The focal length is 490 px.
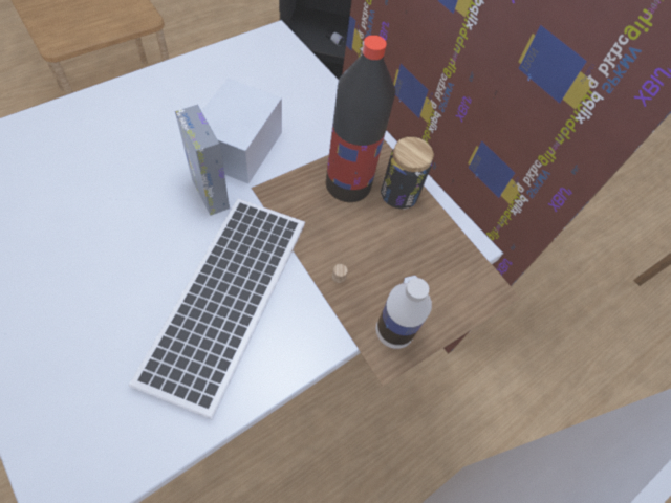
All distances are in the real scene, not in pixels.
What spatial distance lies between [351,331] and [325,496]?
0.941 m

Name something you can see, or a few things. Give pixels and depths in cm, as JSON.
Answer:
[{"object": "box", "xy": [244, 127], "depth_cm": 86.2}, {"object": "bottle", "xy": [404, 313], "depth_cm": 68.4}, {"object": "jar", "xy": [406, 172], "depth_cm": 82.8}]

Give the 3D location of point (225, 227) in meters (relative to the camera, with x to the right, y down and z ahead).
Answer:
(-0.187, -0.040, 0.844)

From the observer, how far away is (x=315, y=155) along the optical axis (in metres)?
0.966

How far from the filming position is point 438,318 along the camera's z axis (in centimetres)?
81.6

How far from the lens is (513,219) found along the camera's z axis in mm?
1156

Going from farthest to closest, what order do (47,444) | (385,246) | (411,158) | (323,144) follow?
(323,144)
(385,246)
(411,158)
(47,444)

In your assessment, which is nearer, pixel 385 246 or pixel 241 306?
pixel 241 306

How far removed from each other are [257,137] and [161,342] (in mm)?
379

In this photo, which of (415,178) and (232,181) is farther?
(232,181)

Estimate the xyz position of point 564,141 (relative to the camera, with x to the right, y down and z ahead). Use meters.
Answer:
(0.435, -0.208, 0.938)

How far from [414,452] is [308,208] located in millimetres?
1043

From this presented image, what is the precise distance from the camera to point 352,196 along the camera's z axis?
90.0 cm

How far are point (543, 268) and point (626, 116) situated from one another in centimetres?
125.4

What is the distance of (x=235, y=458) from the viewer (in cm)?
152.9

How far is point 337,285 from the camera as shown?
2.719ft

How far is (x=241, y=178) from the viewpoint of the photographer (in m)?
0.911

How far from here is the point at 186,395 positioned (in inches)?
27.70
